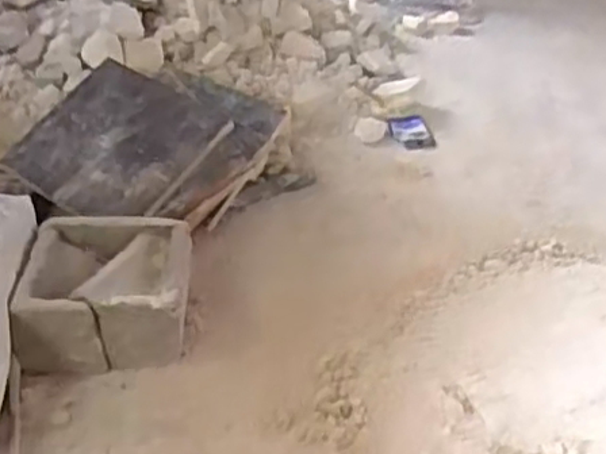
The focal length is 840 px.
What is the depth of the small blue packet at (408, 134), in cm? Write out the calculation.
Edge pixels: (388, 132), (432, 132)
Actual span ≈ 8.1 cm
Apparent span = 432 − 388 = 44 px
Distance = focal length × actual span / apparent span = 840 × 8.1 / 44 = 154.6 cm
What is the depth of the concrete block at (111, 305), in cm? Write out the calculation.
Edge pixels: (12, 296), (188, 296)
Actual span ≈ 22.3 cm
Apparent span = 188 − 12 = 176 px
Distance = focal length × actual span / apparent span = 840 × 22.3 / 176 = 106.4 cm
